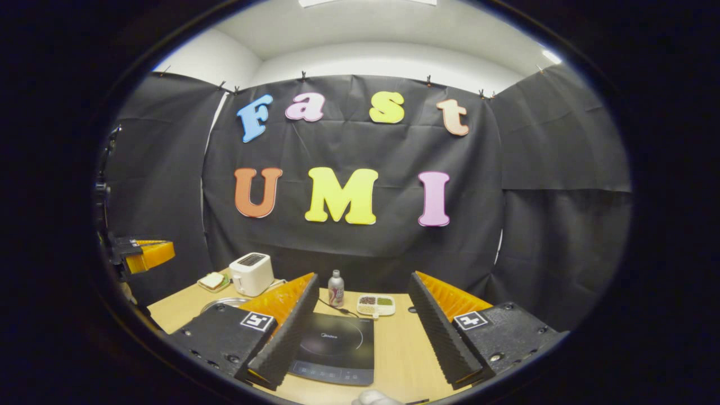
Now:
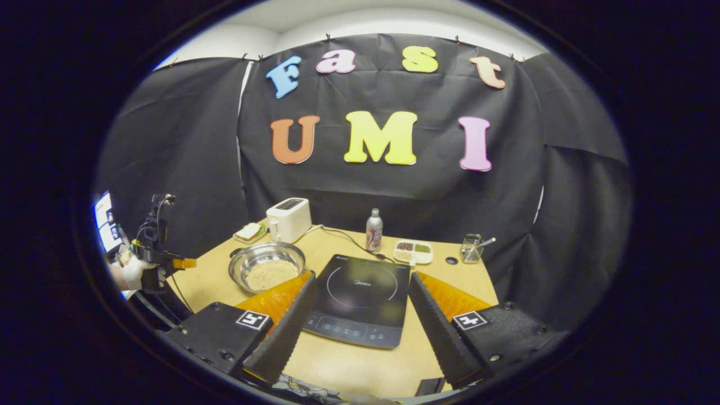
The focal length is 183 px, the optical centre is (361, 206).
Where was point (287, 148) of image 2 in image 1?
[249, 200]
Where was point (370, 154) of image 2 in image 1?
[331, 213]
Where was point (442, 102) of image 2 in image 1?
[405, 156]
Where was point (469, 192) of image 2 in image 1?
[429, 246]
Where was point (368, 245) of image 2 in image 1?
[331, 301]
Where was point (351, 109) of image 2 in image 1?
[314, 164]
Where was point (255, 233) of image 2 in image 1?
[219, 283]
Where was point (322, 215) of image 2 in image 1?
[283, 271]
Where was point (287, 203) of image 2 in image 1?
[249, 258]
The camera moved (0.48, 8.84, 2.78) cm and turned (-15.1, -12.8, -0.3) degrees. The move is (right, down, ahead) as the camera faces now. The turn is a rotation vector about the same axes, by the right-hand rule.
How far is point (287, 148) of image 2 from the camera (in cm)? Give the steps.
Same point in image 1: (249, 200)
Lens distortion: too large to triangulate
Depth ≈ 96.9 cm
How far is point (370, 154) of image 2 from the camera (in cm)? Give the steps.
Same point in image 1: (331, 213)
Lens distortion: too large to triangulate
Depth ≈ 89.8 cm
